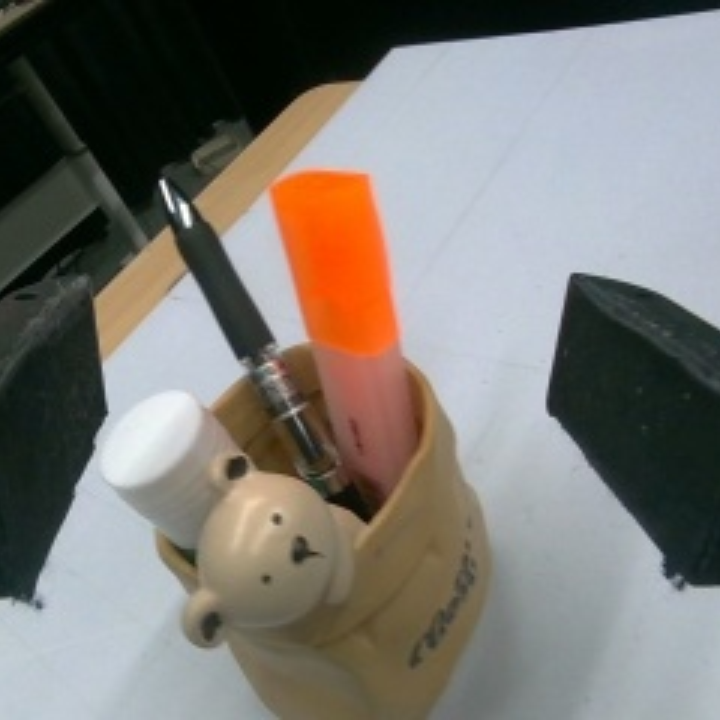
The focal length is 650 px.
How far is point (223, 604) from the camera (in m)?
0.116
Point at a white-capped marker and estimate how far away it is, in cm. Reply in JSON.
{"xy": [157, 451], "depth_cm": 13.0}
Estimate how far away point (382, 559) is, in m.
0.138
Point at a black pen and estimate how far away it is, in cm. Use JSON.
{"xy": [220, 286], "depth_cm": 17.5}
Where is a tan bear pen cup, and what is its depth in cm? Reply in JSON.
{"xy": [379, 601], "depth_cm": 14.1}
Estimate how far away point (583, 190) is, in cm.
30.7
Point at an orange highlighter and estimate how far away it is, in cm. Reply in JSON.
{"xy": [349, 301], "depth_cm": 14.5}
